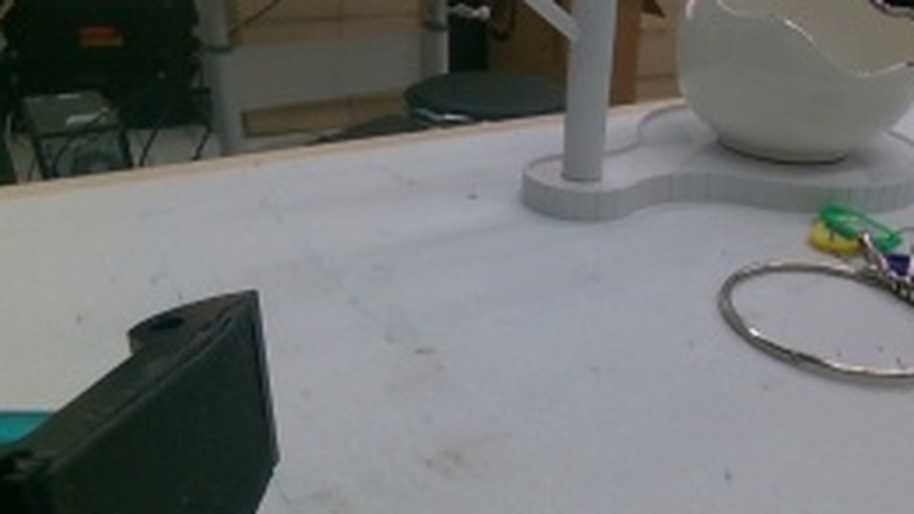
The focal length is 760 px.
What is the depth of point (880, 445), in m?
0.22
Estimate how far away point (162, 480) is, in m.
0.07
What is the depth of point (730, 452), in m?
0.22
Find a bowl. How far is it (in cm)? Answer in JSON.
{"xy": [803, 57], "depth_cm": 36.4}
